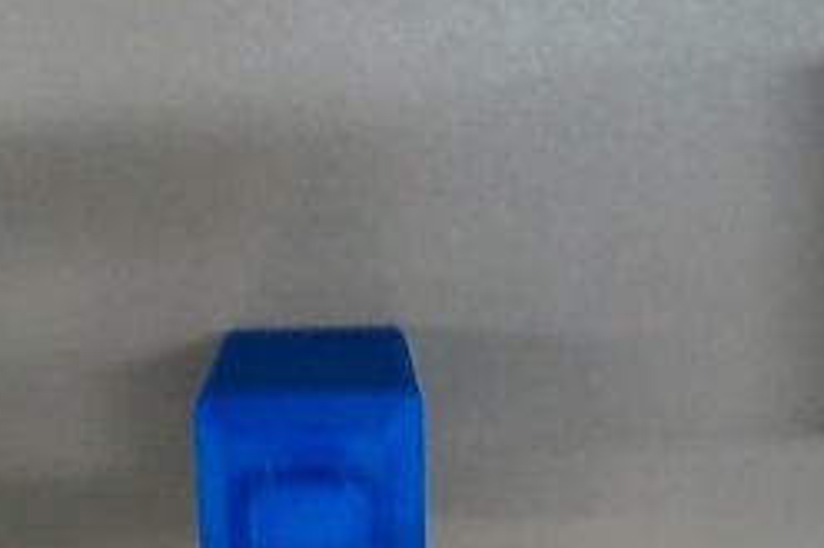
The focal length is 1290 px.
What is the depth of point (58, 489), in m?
0.322
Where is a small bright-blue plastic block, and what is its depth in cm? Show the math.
Pixel: (313, 420)
Opposite edges: (198, 471), (424, 465)
Size in pixels = √((424 − 198)² + (471 − 465)²) = 226 px
Actual size ≈ 4.4 cm
Depth = focal length × actual size / size in pixels = 1290 × 4.4 / 226 = 25.1 cm
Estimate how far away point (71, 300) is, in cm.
31.5
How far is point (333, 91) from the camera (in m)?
0.308
